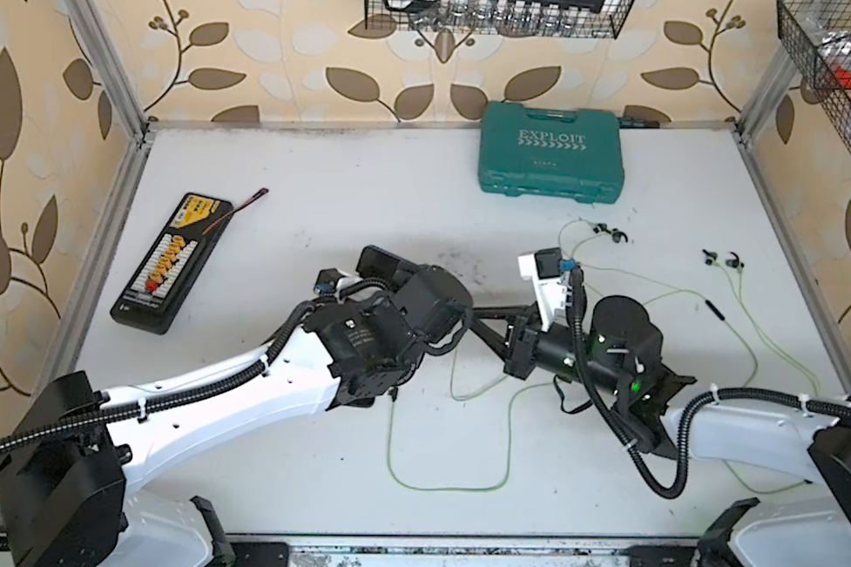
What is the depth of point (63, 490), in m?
0.414
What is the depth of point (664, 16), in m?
1.073
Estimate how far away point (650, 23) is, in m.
1.088
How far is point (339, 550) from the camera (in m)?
0.786
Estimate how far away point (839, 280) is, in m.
1.022
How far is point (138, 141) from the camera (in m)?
1.250
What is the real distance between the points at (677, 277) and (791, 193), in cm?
33.4
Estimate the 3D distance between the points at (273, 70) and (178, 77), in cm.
18.0
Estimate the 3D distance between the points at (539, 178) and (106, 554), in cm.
82.6
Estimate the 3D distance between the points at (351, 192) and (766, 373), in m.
0.704
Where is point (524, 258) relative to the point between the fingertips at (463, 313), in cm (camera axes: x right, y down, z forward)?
6.6, -7.6, -5.7
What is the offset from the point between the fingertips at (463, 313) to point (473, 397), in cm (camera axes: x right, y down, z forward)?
2.2, 13.5, 9.2
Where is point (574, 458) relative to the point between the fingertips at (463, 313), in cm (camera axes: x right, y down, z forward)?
14.9, 19.8, 3.8
